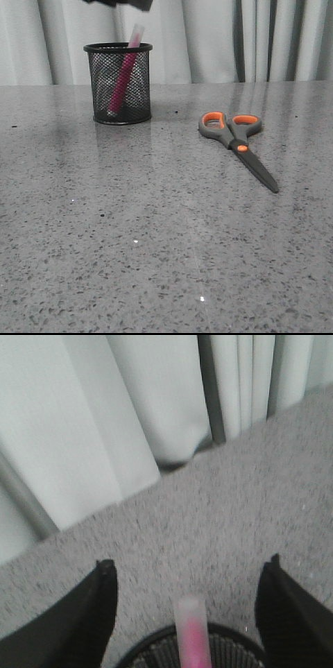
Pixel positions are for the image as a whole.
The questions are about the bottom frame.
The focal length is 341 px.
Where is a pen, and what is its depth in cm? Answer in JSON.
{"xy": [194, 634], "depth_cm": 16.2}
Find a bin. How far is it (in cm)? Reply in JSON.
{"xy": [227, 648], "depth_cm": 16.7}
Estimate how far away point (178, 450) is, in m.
0.445
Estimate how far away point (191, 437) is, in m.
0.447
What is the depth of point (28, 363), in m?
0.248
